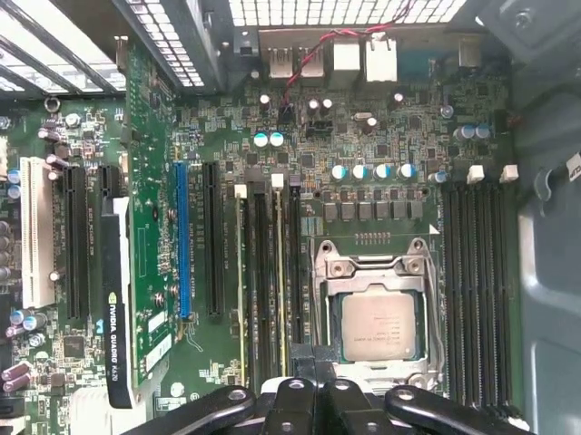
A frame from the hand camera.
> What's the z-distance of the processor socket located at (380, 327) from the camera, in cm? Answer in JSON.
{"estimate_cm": 21.4}
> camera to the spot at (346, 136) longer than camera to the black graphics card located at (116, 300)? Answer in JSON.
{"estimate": true}
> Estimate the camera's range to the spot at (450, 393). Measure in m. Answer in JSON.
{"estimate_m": 0.219}
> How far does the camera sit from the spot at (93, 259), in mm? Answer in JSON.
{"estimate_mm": 218}
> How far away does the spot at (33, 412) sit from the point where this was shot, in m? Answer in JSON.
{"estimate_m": 0.216}
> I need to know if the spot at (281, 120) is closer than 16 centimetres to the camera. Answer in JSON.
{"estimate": false}
